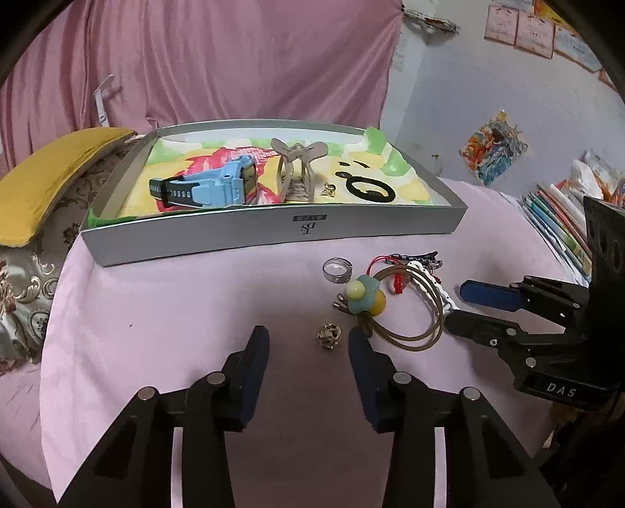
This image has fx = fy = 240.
1. Farther one, the grey tray at <273, 233> or the small gold charm at <329, 336>?
grey tray
2. i need the depth for the blue watch at <211, 185>
[inches] Roughly is fine.
6
3. For this image, determine the depth of pixel <318, 205>. [inches] Roughly is fine.
6
